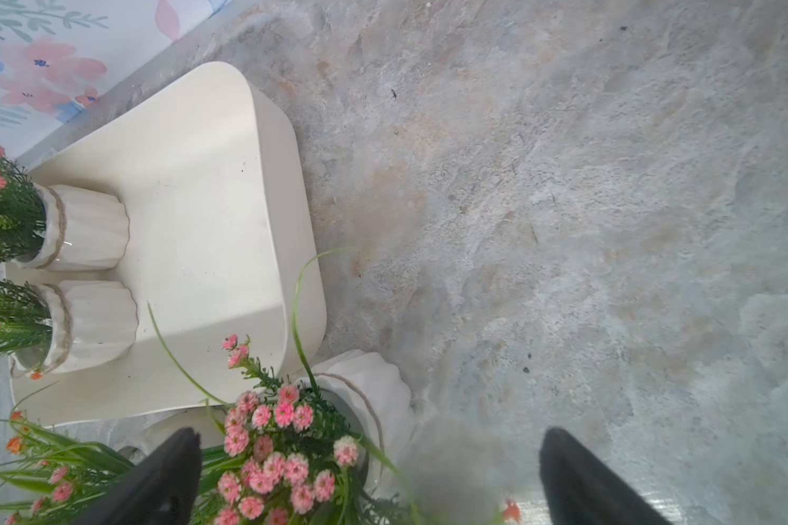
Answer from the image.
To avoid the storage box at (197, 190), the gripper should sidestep right.
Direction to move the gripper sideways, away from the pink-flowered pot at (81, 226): right.
